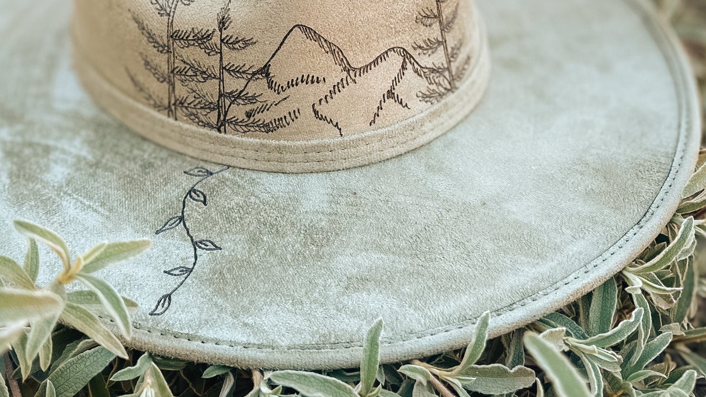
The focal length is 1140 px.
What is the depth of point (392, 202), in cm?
50.4
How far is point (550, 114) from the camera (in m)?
0.557
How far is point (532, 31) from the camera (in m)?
0.618
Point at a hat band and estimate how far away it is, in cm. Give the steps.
Position in the image: (290, 148)
Endpoints: (101, 109), (478, 103)
Span in the image = √((478 − 101)² + (109 − 103)²) = 377 px
Real span ≈ 17.3 cm
Distance = focal length × real span ÷ span in the image = 1140 × 17.3 ÷ 377 = 52.3 cm
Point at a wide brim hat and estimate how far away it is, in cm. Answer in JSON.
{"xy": [273, 140], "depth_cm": 51.3}
